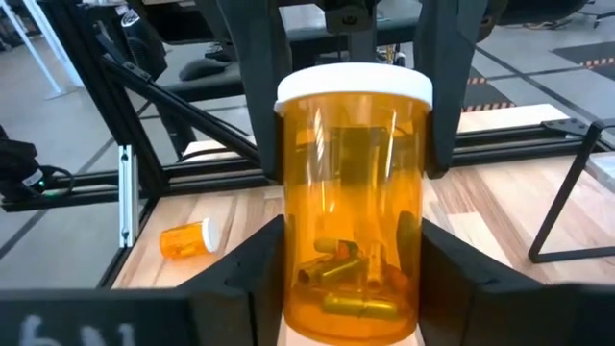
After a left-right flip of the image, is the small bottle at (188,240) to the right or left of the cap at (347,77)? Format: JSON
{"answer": "right"}

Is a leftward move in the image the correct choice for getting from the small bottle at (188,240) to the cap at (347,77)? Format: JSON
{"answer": "no"}

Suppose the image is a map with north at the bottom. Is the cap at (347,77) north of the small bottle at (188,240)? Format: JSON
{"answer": "no"}

